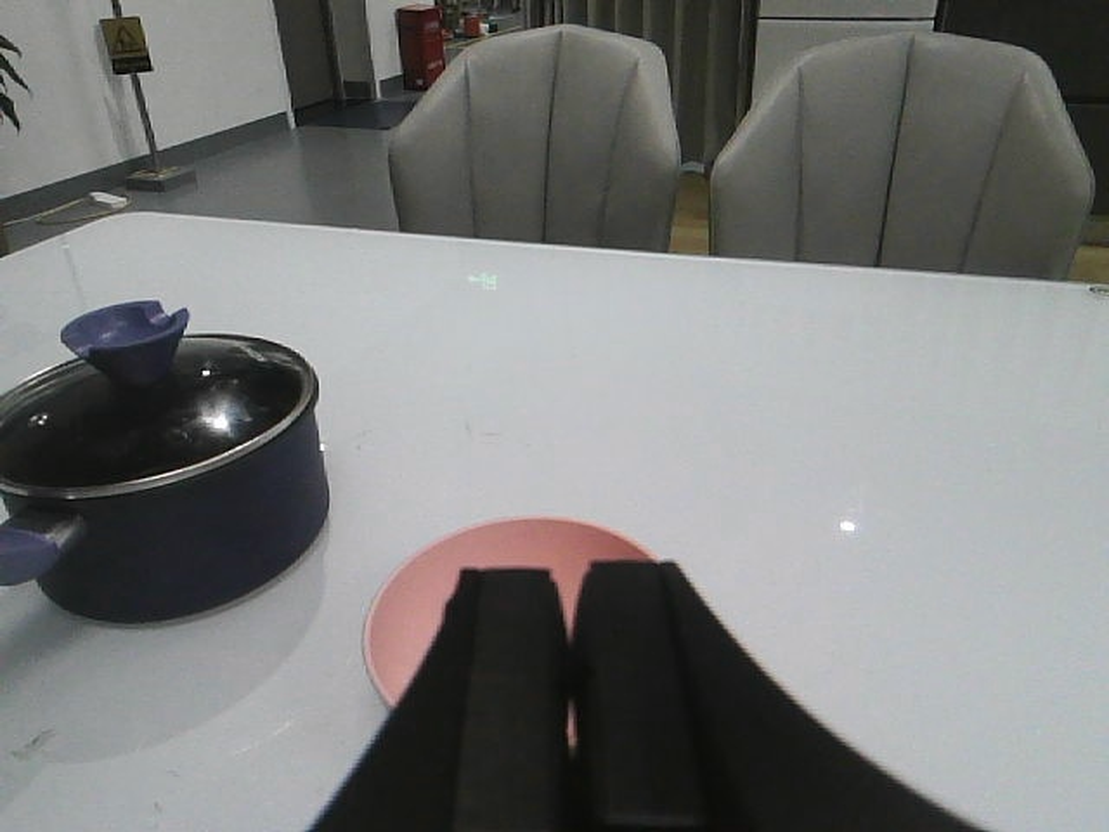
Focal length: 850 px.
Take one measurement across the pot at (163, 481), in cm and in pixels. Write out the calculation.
Actual span ≈ 16.0 cm
Edge pixels: (164, 312), (164, 619)
Span in the image = 619 − 312 = 307 px
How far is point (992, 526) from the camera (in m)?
0.492
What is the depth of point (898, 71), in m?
1.198
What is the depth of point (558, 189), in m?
1.413
